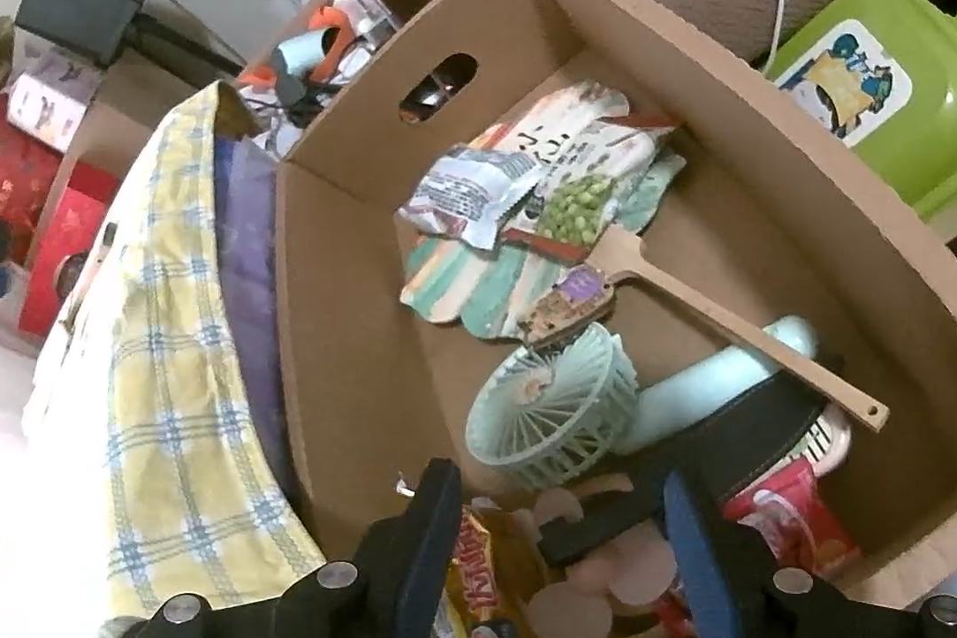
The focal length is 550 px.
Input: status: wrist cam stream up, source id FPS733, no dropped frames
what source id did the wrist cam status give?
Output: The source id is FPS733.
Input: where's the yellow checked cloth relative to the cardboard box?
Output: The yellow checked cloth is next to the cardboard box, on its left side.
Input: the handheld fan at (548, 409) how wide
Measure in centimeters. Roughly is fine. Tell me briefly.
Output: The handheld fan at (548, 409): about 8cm.
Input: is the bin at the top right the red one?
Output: No, it's lime green.
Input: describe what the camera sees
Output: A gripper reaches into an open cardboard box holding snack packets, a wooden-handled tool, a pale green fan-like item and a black strap-like item, with cloths and other clutter around it.
